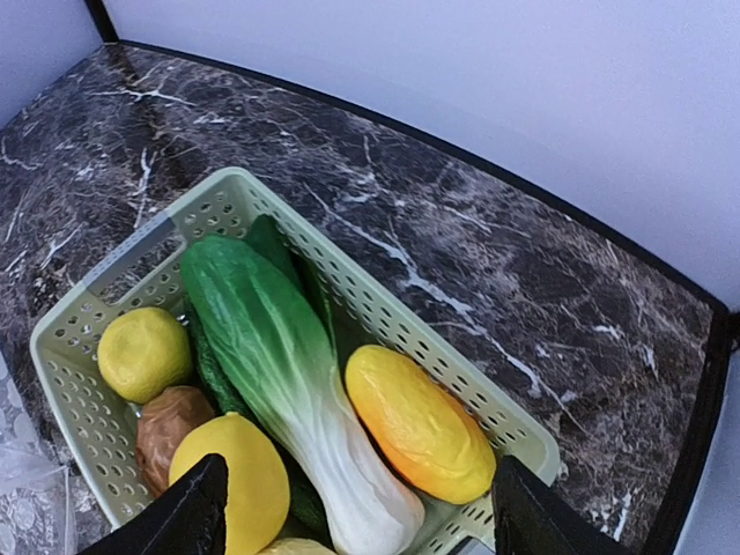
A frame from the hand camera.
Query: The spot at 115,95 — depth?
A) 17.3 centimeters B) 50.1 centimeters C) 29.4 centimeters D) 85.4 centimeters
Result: B
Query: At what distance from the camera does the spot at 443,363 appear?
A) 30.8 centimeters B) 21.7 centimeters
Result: B
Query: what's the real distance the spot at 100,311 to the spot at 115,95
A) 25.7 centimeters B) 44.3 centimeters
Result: B
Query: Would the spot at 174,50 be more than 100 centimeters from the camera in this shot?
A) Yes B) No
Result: B
